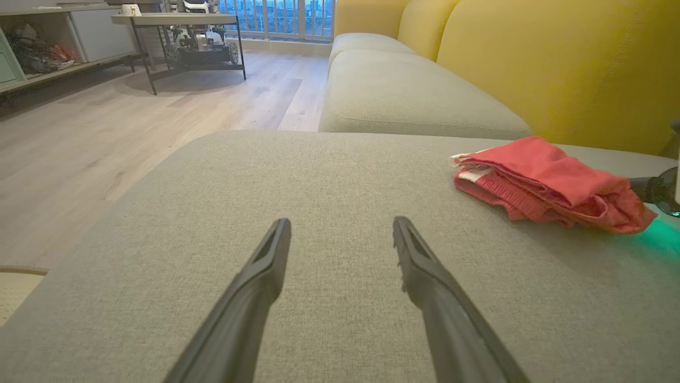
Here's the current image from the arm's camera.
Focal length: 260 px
Operator: closer to camera: the yellow backrest at (558, 64) or the dark-framed table at (180, 21)?
Robot: The yellow backrest.
Operator: Where along the depth axis is the garment at (547, 183), counting from the camera, in inches?
Robot: Roughly 9.1 inches.
Operator: I'd like the distance from the camera to the spot at (454, 16). (Unit: inches)
Robot: Roughly 51.3 inches.
Operator: what is distance of the spot at (98, 234) to the camera
(Unit: inches)
Robot: Roughly 10.1 inches.
